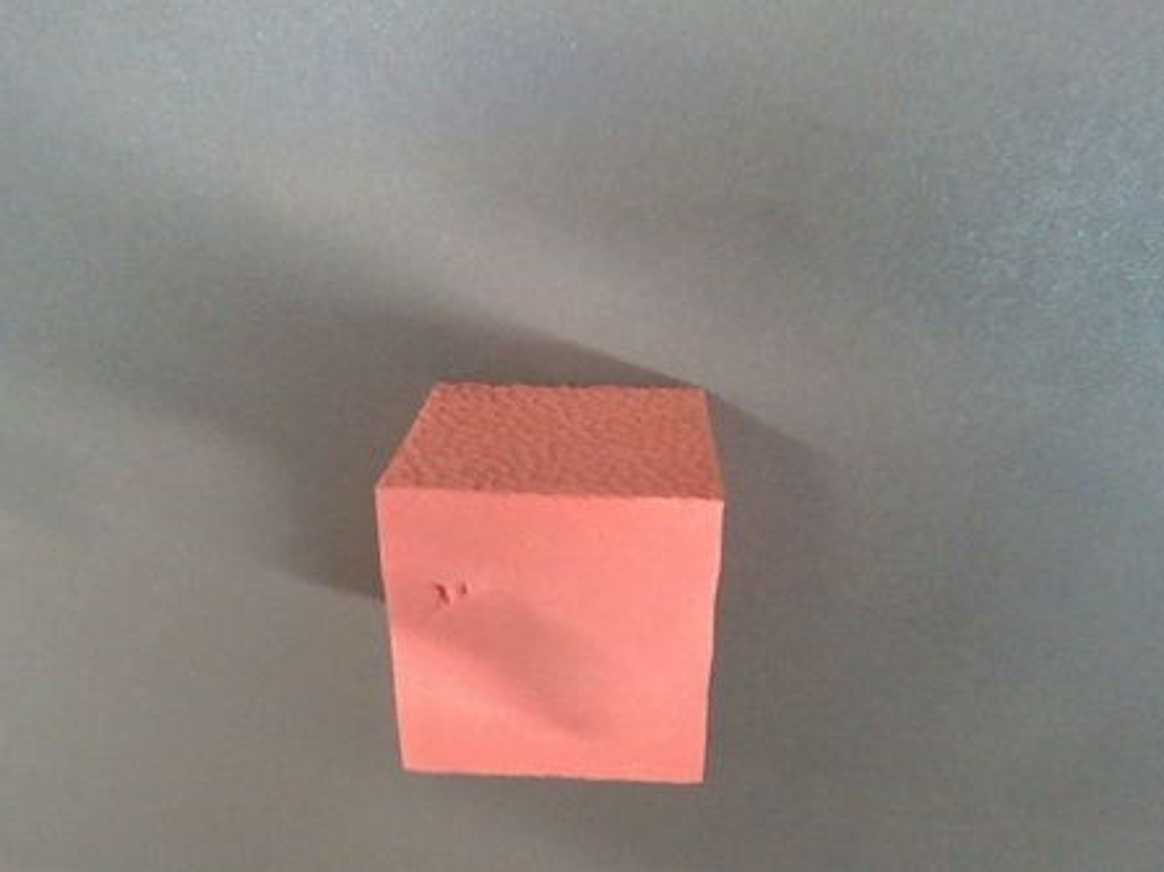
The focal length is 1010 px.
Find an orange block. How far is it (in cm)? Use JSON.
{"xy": [550, 514], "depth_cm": 17.5}
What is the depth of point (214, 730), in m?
0.28
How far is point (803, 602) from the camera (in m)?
0.25
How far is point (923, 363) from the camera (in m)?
0.22
